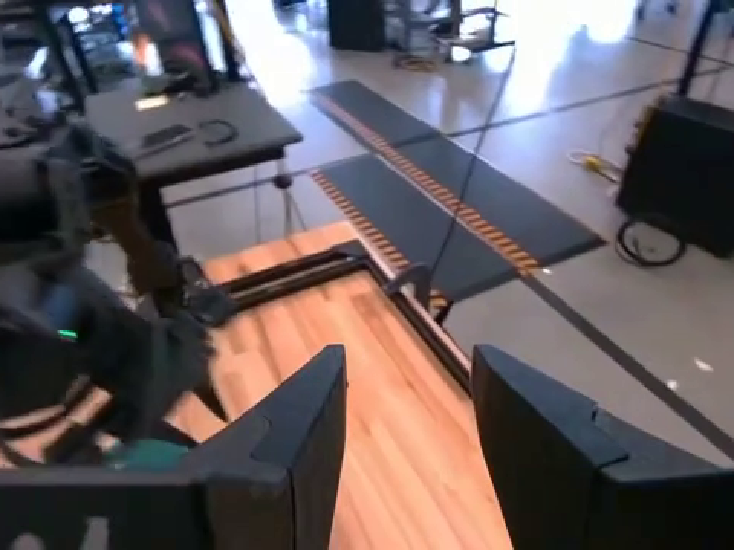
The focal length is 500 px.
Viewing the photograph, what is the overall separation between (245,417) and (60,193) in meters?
0.312

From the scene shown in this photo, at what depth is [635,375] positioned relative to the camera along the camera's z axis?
71.31 inches

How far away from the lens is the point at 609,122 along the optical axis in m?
3.582

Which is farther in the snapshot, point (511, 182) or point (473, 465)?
point (511, 182)

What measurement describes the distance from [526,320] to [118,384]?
1897 millimetres

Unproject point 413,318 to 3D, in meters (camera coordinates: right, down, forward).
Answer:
(0.082, 0.076, 0.871)

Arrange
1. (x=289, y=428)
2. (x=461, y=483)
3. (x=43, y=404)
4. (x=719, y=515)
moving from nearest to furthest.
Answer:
(x=719, y=515), (x=289, y=428), (x=43, y=404), (x=461, y=483)

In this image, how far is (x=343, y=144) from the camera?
3.466 metres

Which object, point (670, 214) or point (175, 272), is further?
point (670, 214)

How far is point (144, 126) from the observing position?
126.1 cm

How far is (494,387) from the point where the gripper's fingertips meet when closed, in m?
0.022

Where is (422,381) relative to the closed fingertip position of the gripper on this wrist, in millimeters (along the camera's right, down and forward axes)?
(76, 145, 660)

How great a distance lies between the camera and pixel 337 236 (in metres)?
1.079

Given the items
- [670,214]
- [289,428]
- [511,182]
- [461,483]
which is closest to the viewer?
[289,428]

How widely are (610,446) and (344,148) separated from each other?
3.455 meters

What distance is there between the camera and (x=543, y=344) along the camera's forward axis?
1946mm

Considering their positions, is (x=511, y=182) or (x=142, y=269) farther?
(x=511, y=182)

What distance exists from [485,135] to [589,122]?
80.1 cm

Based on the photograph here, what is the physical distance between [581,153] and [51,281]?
3.416 m

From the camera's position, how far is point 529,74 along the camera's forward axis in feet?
14.567

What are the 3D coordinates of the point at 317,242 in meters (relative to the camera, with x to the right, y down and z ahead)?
(-0.106, -0.070, 1.066)

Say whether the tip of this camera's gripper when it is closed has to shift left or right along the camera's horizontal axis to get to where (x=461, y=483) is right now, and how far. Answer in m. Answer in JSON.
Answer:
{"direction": "right", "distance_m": 0.111}

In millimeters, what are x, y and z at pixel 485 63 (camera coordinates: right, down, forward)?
(1130, -2016, 4731)

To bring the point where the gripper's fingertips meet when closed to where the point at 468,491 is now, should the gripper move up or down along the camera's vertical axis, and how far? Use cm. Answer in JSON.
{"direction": "down", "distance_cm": 25.7}

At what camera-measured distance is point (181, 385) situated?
375 mm

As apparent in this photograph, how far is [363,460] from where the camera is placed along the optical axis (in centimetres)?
66.8

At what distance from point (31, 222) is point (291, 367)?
1.740ft
